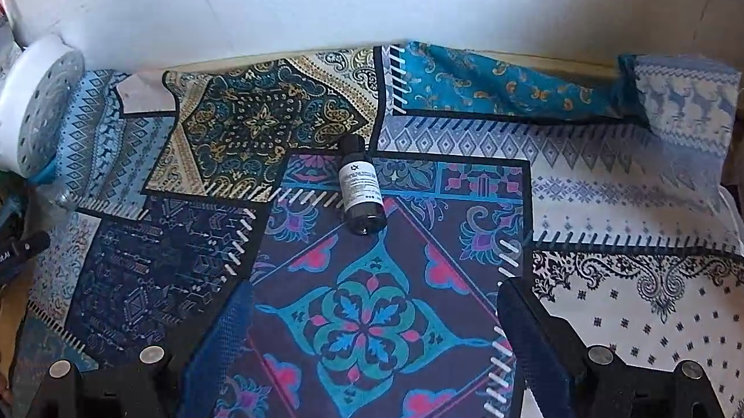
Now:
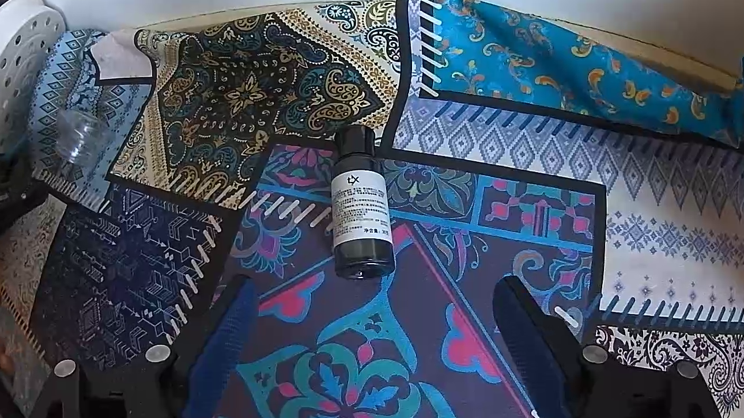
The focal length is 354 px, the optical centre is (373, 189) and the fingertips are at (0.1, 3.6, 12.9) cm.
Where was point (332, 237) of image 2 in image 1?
[342, 207]
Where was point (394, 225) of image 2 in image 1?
[383, 198]
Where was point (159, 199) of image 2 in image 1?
[198, 202]
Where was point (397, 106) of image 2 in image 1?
[378, 122]
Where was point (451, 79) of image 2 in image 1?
[414, 100]
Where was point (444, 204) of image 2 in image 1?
[416, 182]
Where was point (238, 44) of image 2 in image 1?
[257, 82]
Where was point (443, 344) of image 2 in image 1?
[425, 271]
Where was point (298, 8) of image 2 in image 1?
[303, 55]
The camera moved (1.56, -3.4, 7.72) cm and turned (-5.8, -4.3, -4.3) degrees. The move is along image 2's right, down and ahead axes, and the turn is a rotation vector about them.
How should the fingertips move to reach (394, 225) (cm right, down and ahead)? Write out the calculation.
Same point in image 1: (383, 198)
Lens distortion: small
Without the rotation = (383, 198) rotated by (5.8, 4.3, 4.3) degrees = (410, 164)
Disparity in y = 164 - 225 = -61 px
Pixels from centre = 164 - 189 = -25 px
Depth = (focal length * move down - pixels from centre * move ahead) / disparity = (354 * (-3.4) - (-25) * 7.72) / (-61) = (-1203.6 - (-193)) / (-61) = -1010.6 / (-61) = 16.6 cm
Right of the camera = (x - centre x) * depth / focal length = (394 - 373) * 16.6 / 354 = 1.0 cm
Down from the camera = (y - centre y) * depth / focal length = (225 - 189) * 16.6 / 354 = 1.7 cm
Offset = (right, down, depth) - fingertips = (1.0, 1.7, 16.6) - (0.1, 3.6, 12.9) = (0.9, -1.9, 3.7) cm
Between the fingers? no
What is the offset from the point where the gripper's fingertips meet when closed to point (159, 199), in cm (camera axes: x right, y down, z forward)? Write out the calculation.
Same point in image 1: (198, 202)
Lens distortion: too large to triangulate
Estimated depth ~ 20.3 cm
Right of the camera ~ -14.2 cm
Down from the camera ~ 0.7 cm
Offset = (right, down, depth) - fingertips = (-14.2, 0.7, 20.3) - (0.1, 3.6, 12.9) = (-14.3, -2.9, 7.4) cm
Between the fingers? no
